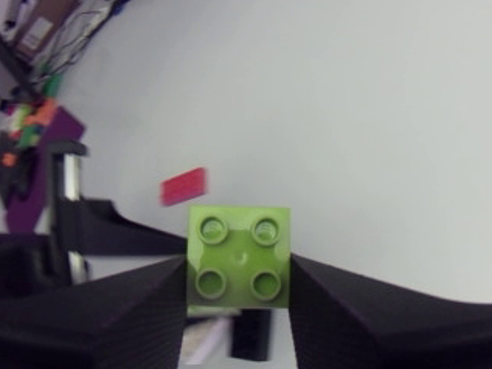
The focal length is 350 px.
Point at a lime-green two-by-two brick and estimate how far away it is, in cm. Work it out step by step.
Pixel: (236, 234)
Edge pixels: (237, 307), (240, 208)
Size in the image = √((240 - 237)² + (307 - 208)²) = 99 px
Actual size ≈ 3.1 cm
Distance from the camera = focal length · actual size / size in the image = 350 · 3.1 / 99 = 11.0 cm
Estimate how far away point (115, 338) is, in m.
0.049
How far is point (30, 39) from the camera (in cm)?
174.2
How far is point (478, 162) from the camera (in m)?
0.236
